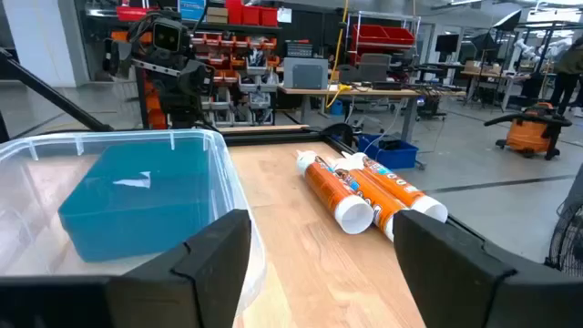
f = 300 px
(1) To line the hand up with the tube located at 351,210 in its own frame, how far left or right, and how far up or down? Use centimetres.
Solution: 6.9 cm to the right, 14.2 cm down
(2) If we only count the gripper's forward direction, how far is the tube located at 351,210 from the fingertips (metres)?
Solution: 0.258 m
